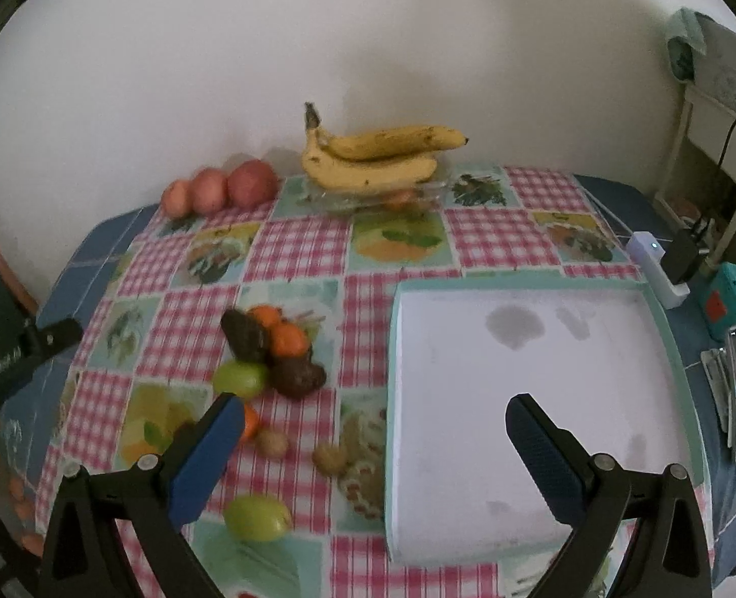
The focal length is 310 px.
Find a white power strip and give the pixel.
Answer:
(656, 273)

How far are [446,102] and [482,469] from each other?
0.470 m

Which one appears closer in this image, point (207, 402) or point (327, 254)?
point (207, 402)

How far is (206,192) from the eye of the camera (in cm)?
42.0

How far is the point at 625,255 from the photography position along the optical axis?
30.0 cm

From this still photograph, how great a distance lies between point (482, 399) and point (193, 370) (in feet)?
0.901

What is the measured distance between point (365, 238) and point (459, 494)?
28.3 cm

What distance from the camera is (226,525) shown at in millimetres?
163

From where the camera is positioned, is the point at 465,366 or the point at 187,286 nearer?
the point at 465,366

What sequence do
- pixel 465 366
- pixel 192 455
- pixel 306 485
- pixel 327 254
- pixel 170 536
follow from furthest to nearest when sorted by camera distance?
pixel 327 254
pixel 465 366
pixel 306 485
pixel 192 455
pixel 170 536

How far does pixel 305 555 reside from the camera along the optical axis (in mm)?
166

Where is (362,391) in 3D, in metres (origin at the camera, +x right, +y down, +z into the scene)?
(-0.005, 0.076, 0.249)

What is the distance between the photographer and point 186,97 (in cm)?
38.1

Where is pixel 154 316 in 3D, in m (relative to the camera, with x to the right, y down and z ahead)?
(-0.272, 0.021, 0.328)

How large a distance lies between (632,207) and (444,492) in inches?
21.42

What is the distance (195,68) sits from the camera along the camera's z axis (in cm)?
34.4

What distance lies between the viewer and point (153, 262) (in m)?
0.391

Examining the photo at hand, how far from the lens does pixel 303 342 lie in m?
0.262

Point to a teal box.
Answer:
(729, 301)
